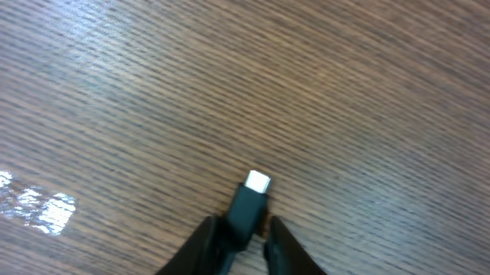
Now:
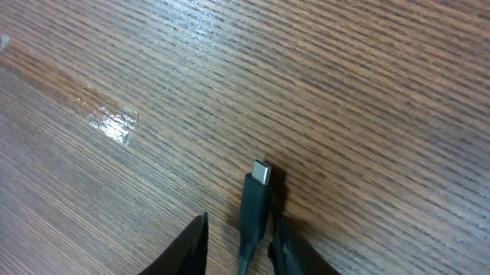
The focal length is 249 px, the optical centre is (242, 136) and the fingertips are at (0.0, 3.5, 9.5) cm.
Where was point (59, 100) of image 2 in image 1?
out of view
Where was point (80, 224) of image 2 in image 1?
out of view
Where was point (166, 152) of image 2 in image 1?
[115, 237]
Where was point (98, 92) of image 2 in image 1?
[17, 177]
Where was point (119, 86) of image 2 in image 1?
[49, 169]
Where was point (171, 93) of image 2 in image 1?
[121, 176]
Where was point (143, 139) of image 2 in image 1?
[84, 226]
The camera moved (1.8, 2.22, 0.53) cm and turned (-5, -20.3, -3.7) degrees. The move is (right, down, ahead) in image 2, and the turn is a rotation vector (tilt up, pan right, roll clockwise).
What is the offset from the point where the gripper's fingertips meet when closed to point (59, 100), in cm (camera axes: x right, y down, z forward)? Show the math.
Match in image 1: out of view, so can't triangulate
Estimated depth ≈ 12.3 cm
Right of the camera ≈ -9.2 cm
Down from the camera ≈ -1.8 cm
Offset = (right, down, depth) - fingertips = (-9.2, -1.8, 12.3) - (0.0, 3.5, 9.5) = (-9.2, -5.3, 2.8) cm
Between the fingers? no
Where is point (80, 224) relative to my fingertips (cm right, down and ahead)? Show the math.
Match in image 1: out of view, so can't triangulate
Estimated depth ≈ 13.6 cm
Right of the camera ≈ -9.0 cm
Down from the camera ≈ 4.9 cm
Offset = (right, down, depth) - fingertips = (-9.0, 4.9, 13.6) - (0.0, 3.5, 9.5) = (-9.0, 1.4, 4.1) cm
Between the fingers? no
